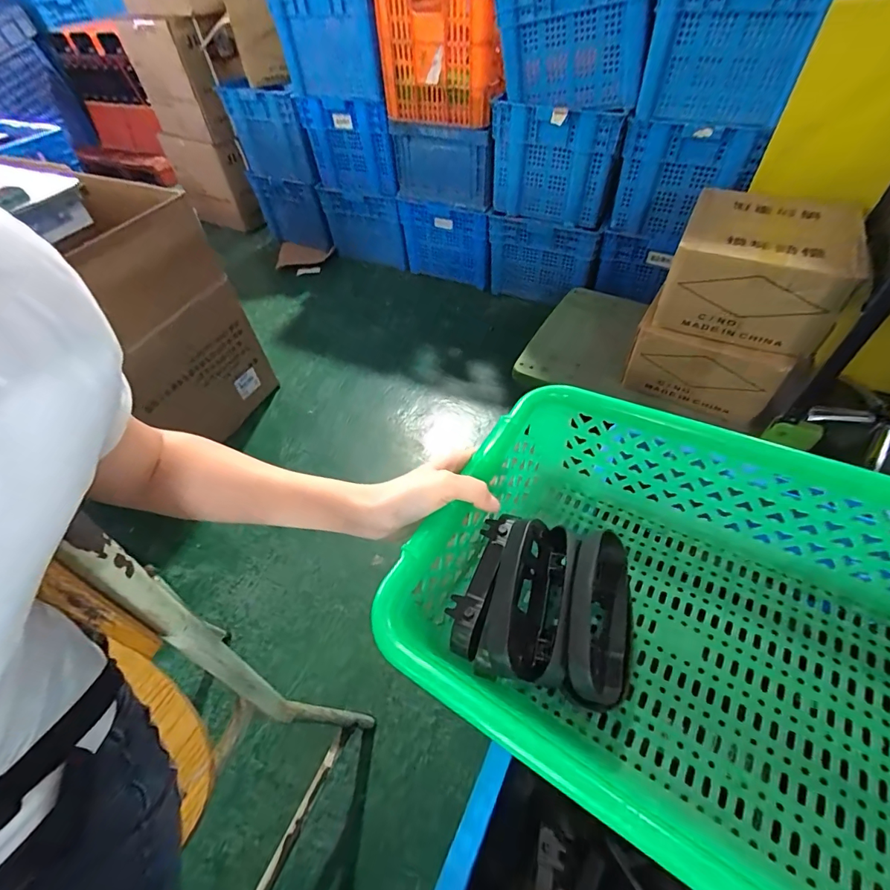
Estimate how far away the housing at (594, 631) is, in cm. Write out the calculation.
Endpoints: (604, 530), (595, 711)
Actual span ~ 13.1 cm
Apparent span = sqrt((604 - 595)**2 + (711 - 530)**2) = 181 px
Focal length ~ 430 px
Depth = focal length * actual span / apparent span = 430 * 13.1 / 181 = 31.1 cm
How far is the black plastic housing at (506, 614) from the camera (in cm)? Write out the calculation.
Endpoints: (521, 519), (515, 680)
Actual span ~ 11.8 cm
Apparent span = sqrt((521 - 515)**2 + (680 - 519)**2) = 161 px
Depth = focal length * actual span / apparent span = 430 * 11.8 / 161 = 31.5 cm
